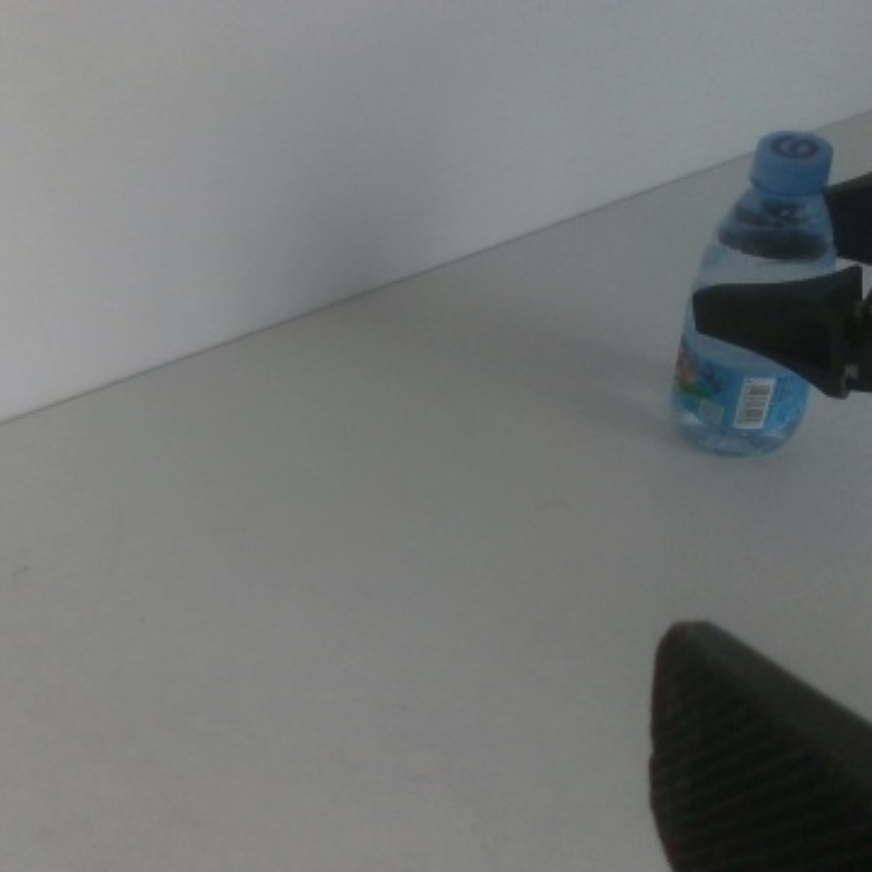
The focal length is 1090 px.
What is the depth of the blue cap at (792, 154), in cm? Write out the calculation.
Real size ≈ 2.9 cm
Opposite edges: (786, 195), (796, 132)
Size in pixels = √((796 − 786)² + (195 − 132)²) = 64 px
Depth = focal length × real size / size in pixels = 1090 × 2.9 / 64 = 49.4 cm
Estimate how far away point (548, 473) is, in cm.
57.1
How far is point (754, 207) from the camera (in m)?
0.50
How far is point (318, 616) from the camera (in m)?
0.52
